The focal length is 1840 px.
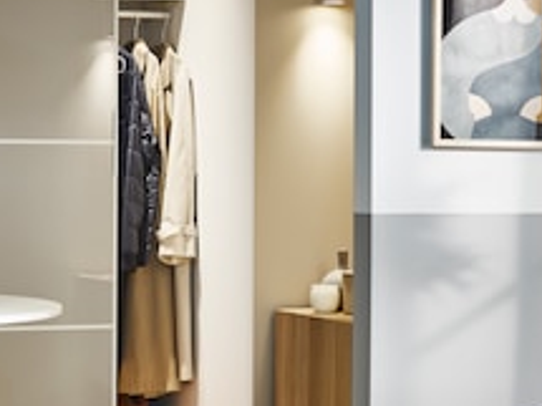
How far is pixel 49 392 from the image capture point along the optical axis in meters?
5.85

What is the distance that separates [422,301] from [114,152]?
6.04 feet

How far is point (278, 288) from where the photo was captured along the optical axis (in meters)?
6.10

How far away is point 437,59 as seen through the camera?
4.31m

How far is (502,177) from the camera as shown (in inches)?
174

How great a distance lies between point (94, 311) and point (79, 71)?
2.53ft

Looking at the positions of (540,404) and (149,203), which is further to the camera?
(149,203)

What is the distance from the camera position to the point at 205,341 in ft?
20.5

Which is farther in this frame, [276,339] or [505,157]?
[276,339]

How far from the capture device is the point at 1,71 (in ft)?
18.9

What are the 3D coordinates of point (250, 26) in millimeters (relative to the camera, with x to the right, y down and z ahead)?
(-67, -579, 6066)

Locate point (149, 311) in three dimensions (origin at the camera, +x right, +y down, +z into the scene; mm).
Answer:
(-417, 374, 6336)

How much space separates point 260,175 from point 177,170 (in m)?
0.30

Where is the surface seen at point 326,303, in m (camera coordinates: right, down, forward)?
(0.18, 0.32, 5.87)

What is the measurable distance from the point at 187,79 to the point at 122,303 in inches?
32.2

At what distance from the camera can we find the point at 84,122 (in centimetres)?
587

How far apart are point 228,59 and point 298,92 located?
0.26 meters

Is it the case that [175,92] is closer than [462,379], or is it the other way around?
[462,379]

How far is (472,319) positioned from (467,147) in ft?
1.32

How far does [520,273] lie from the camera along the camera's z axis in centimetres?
443

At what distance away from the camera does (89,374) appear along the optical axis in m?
5.91
